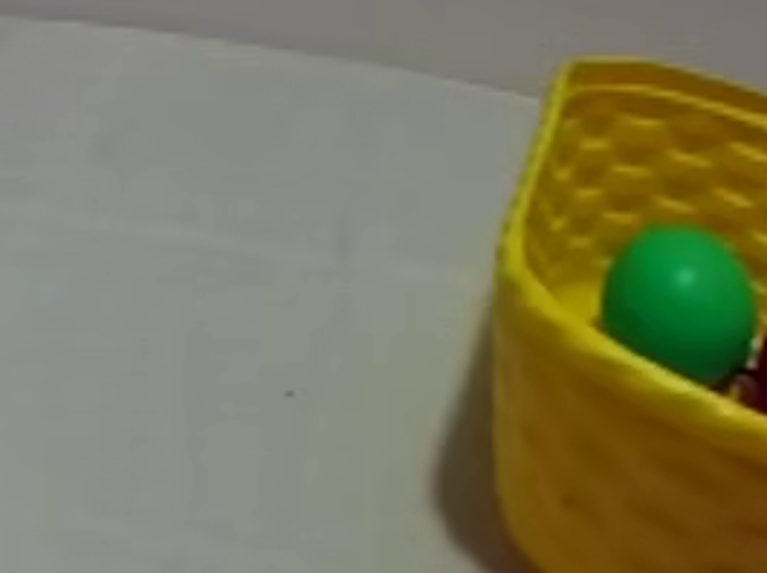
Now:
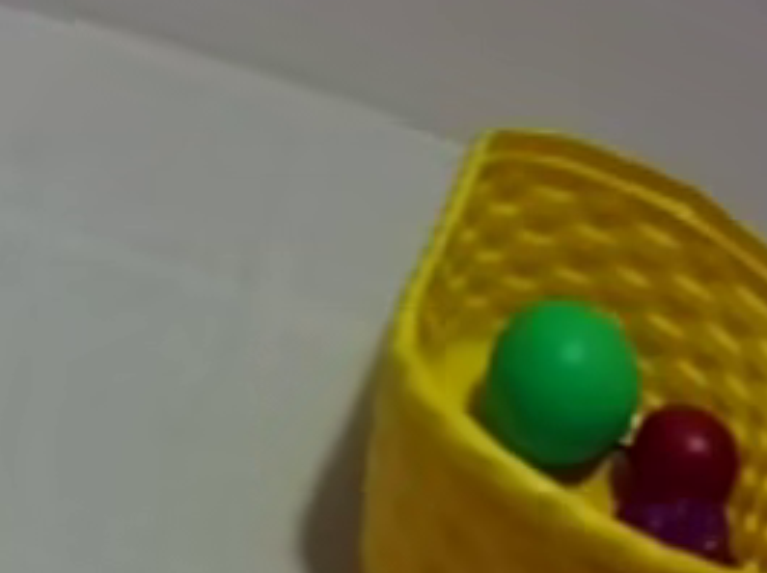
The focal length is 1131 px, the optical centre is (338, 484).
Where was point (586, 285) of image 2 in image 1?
[687, 212]
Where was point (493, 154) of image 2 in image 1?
[575, 88]
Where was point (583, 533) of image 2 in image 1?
[725, 427]
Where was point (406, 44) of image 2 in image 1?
[473, 9]
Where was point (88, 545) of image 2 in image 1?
[217, 519]
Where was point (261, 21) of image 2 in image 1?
[326, 6]
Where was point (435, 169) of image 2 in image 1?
[520, 127]
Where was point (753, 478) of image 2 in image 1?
out of view
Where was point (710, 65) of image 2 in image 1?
out of view
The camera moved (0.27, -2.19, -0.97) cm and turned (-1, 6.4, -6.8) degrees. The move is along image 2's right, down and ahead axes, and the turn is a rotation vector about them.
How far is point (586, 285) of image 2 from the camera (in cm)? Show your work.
In image 1: (687, 212)
Lens distortion: too large to triangulate
Depth by eye ≈ 46.4 cm
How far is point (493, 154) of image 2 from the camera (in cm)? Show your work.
In image 1: (575, 88)
Lens distortion: too large to triangulate
Depth by eye ≈ 40.9 cm
